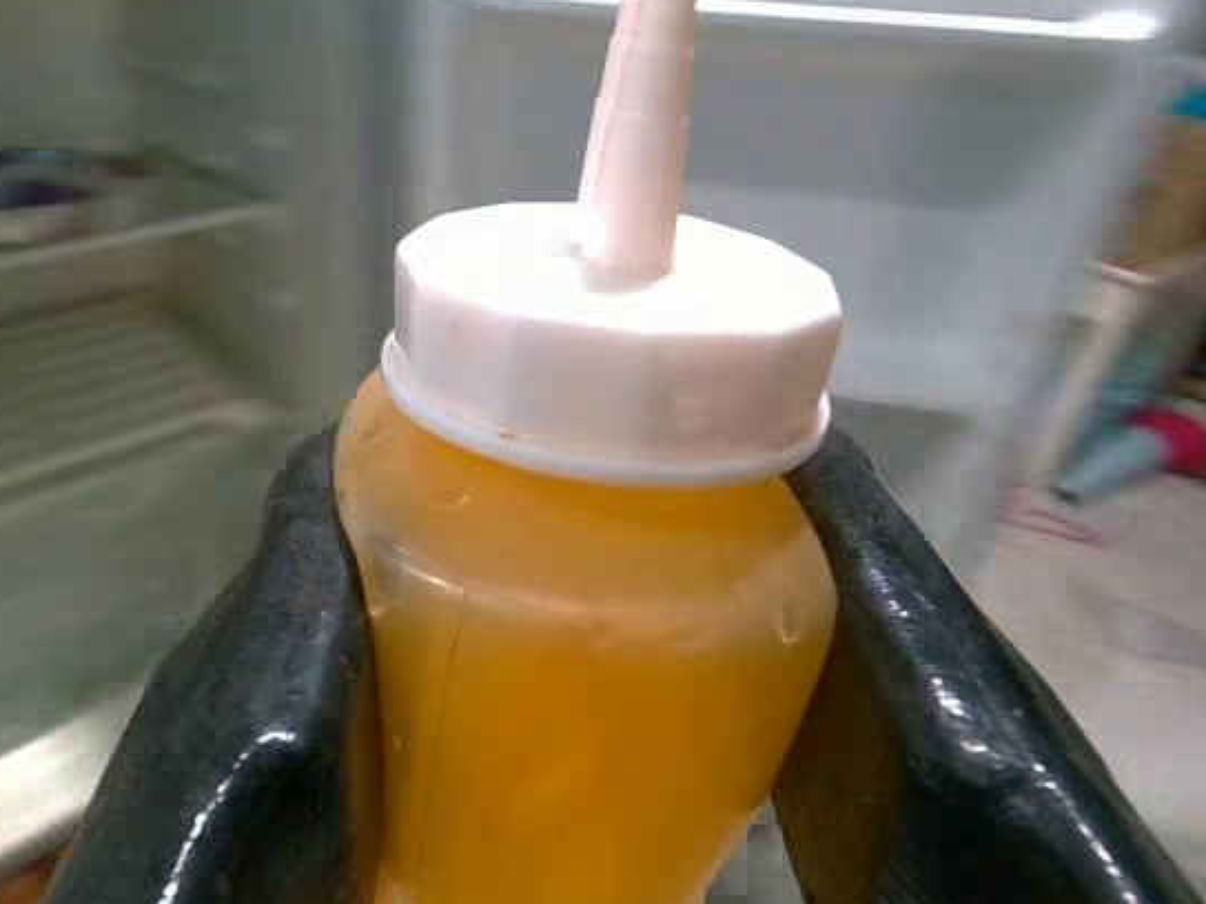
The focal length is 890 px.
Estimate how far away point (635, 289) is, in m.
0.061
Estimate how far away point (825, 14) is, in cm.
43.1
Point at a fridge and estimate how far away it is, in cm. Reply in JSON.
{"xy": [333, 29], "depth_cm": 55.6}
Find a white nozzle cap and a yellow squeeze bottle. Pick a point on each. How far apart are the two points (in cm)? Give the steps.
White nozzle cap: at (610, 335), depth ≈ 5.6 cm
Yellow squeeze bottle: at (599, 590), depth ≈ 5.9 cm
Difference across the image ≈ 1.7 cm
Depth difference = 5.9 − 5.6 = 0.3 cm
Total distance = √(difference across the image² + depth difference²) = √(1.7² + 0.3²) = 1.7 cm
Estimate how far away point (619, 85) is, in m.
0.062
